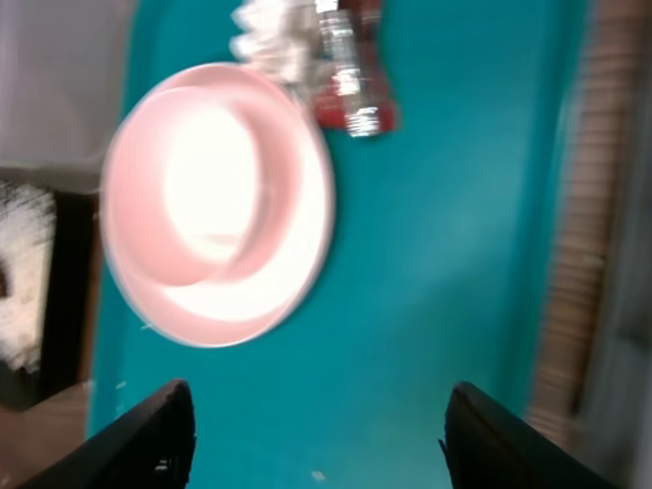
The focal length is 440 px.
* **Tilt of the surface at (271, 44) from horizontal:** 39 deg
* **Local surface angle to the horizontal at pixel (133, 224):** 65 deg
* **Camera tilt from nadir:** 24 deg
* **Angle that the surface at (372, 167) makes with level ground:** 0 deg
